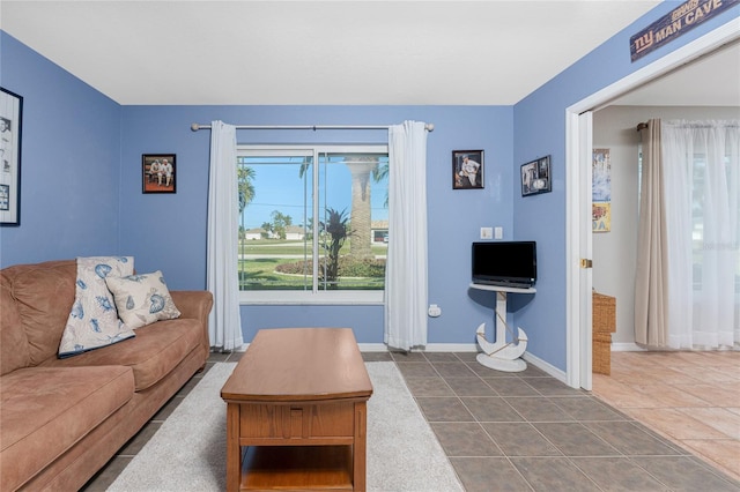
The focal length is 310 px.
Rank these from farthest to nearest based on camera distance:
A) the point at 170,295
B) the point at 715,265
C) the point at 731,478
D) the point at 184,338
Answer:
the point at 715,265 → the point at 170,295 → the point at 184,338 → the point at 731,478

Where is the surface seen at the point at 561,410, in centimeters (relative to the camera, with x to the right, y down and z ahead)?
(133, 114, 215)

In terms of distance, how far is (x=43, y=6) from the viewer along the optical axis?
6.19ft

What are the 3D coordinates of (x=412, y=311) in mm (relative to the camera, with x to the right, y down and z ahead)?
(436, 675, 3201)

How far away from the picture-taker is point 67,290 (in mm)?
2018

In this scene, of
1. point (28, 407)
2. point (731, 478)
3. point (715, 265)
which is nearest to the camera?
point (28, 407)

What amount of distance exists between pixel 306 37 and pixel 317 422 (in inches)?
94.2

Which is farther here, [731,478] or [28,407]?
[731,478]

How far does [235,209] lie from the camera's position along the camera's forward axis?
3205 mm

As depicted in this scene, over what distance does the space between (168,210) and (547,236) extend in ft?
12.4

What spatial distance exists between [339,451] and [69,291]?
2015 mm

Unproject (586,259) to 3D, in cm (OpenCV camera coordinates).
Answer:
(171, 11, 245)

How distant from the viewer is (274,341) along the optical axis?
6.52ft

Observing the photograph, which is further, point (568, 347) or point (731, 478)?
point (568, 347)

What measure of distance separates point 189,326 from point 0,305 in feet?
3.24

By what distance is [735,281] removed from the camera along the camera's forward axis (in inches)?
127

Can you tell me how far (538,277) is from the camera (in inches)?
114

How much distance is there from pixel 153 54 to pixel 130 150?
131 centimetres

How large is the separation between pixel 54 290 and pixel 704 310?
18.5 ft

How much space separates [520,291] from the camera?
9.15 ft

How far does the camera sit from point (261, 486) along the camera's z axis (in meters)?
1.27

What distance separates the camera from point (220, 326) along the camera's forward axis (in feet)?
10.3
